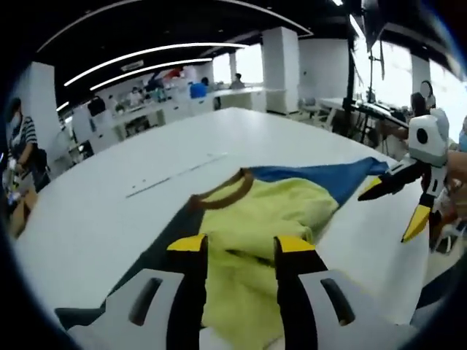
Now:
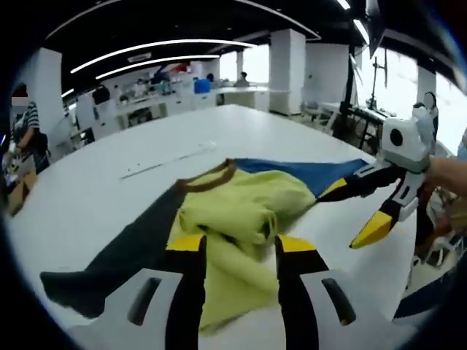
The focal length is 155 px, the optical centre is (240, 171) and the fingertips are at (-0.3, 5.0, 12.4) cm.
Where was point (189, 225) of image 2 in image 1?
[218, 252]
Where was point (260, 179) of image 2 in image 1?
[281, 188]
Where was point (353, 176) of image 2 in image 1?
[386, 174]
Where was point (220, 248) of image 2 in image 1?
[256, 271]
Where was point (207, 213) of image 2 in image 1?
[234, 234]
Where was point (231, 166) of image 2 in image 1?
[248, 176]
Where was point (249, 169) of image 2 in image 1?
[266, 178]
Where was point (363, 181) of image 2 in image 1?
[394, 179]
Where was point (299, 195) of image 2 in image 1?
[326, 203]
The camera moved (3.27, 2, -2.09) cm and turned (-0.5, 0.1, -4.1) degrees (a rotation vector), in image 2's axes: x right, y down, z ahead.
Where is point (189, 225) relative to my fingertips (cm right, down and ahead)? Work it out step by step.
Same point in image 1: (218, 252)
Lens distortion: small
Without the rotation = (218, 252) rotated by (0.5, -0.1, 4.1) degrees = (212, 249)
Parallax in y = 249 - 225 = 24 px
Pixels from centre = 249 - 171 = 78 px
Depth = (focal length * move down - pixels from centre * move ahead) / parallax = (155 * 2 - 78 * (-2.09)) / 24 = (310 - (-163.02)) / 24 = 473.02 / 24 = 19.7 cm
Right of the camera: about -7.0 cm
Down from the camera: about 7.4 cm
From the fingertips = (right, down, depth) - fingertips = (-7.0, 7.4, 19.7) - (-0.3, 5.0, 12.4) = (-6.7, 2.4, 7.3) cm
Is that point where the fingertips would close? no
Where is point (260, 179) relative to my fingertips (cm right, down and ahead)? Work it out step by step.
Same point in image 1: (281, 188)
Lens distortion: small
Without the rotation = (281, 188) rotated by (0.5, -0.1, 4.1) degrees = (279, 189)
Parallax in x = 279 - 260 = 19 px
Pixels from centre = 279 - 240 = 39 px
Depth = (focal length * move right - pixels from centre * move ahead) / parallax = (155 * 3.27 - 39 * (-2.09)) / 19 = (506.85 - (-81.51)) / 19 = 588.36 / 19 = 31.0 cm
Right of the camera: about 4.2 cm
Down from the camera: about 1.5 cm
From the fingertips = (right, down, depth) - fingertips = (4.2, 1.5, 31.0) - (-0.3, 5.0, 12.4) = (4.5, -3.5, 18.6) cm
Is that point where the fingertips would close? no
